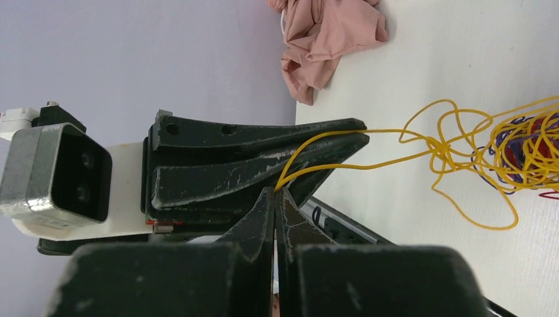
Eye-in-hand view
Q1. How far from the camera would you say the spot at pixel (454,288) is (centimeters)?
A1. 3.0 cm.

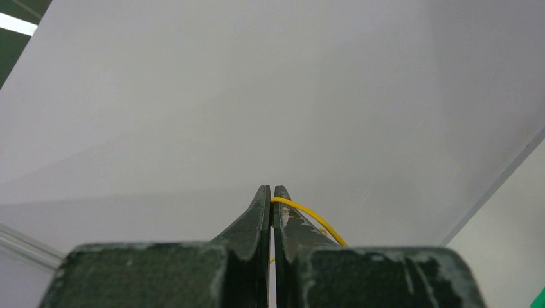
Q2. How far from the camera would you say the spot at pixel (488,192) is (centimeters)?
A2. 63.9 cm.

